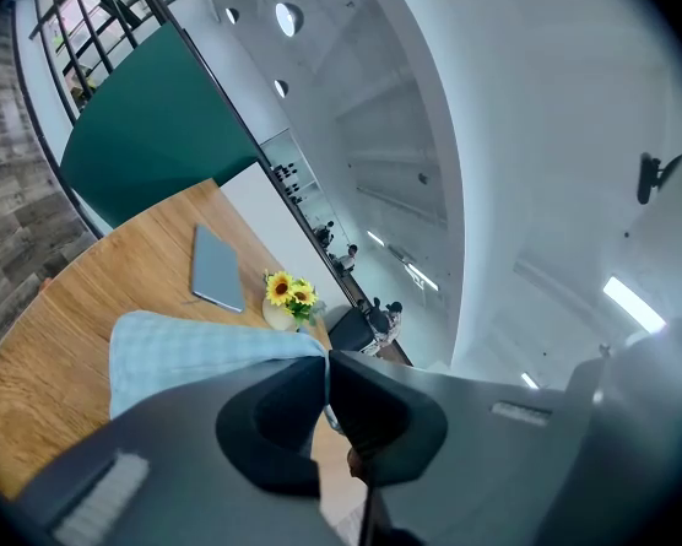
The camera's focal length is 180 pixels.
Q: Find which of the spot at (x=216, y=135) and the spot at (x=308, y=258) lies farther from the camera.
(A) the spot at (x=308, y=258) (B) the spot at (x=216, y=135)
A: A
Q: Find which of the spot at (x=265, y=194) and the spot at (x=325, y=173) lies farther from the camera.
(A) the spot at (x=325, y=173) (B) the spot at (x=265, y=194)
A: A
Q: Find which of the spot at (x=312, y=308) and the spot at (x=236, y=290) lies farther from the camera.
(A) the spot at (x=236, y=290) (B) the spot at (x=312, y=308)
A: B
